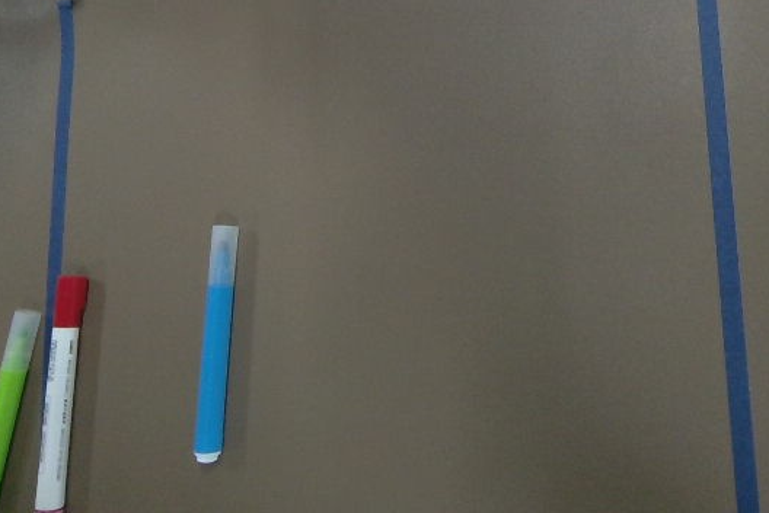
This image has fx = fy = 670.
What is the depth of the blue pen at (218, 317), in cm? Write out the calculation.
Physical size ≈ 13.3 cm
Edge pixels: (207, 464), (225, 226)
Size in the image = √((225 - 207)² + (464 - 226)²) = 239 px
Distance = focal length · physical size / size in the image = 670 · 13.3 / 239 = 37.3 cm
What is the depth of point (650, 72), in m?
0.367
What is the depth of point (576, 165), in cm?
36.8
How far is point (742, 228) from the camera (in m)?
0.345
